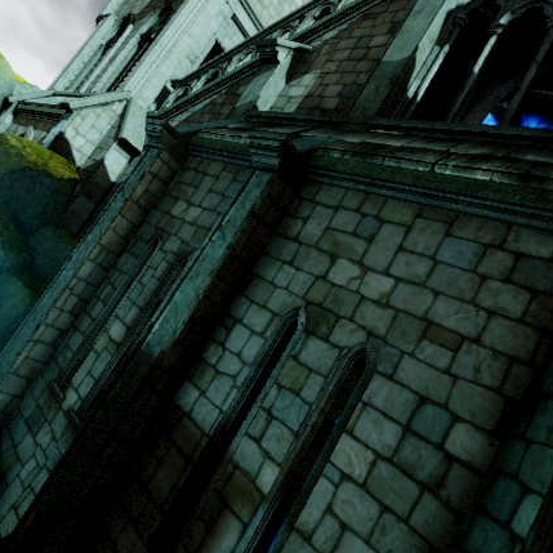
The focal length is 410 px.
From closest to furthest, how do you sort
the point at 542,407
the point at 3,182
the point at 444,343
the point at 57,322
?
the point at 542,407
the point at 444,343
the point at 57,322
the point at 3,182

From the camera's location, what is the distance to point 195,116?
10648 mm

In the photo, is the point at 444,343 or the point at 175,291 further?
the point at 175,291

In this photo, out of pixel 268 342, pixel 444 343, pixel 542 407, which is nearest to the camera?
pixel 542 407

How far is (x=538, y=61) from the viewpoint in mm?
6213

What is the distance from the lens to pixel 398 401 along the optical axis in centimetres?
422

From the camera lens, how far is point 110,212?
24.8 ft

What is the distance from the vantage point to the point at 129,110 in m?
11.2

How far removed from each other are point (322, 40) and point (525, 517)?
30.6ft

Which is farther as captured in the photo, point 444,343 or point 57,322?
point 57,322

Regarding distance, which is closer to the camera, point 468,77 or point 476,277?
point 476,277

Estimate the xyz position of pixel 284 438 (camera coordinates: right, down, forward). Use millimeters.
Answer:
(61, 1706, 4620)

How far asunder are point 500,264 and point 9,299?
26.4ft

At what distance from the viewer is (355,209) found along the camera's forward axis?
544cm

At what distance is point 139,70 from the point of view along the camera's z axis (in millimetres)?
11660

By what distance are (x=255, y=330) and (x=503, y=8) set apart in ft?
22.6

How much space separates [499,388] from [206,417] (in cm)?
319

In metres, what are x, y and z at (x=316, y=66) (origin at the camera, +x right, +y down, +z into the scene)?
(0.88, -4.71, 8.90)

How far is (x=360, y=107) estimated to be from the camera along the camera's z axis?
277 inches

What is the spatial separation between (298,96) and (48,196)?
20.0ft

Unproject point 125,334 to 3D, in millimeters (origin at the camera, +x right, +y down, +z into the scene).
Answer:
(-2465, 925, 6640)

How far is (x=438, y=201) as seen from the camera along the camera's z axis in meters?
4.84

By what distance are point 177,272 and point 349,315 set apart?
3172mm
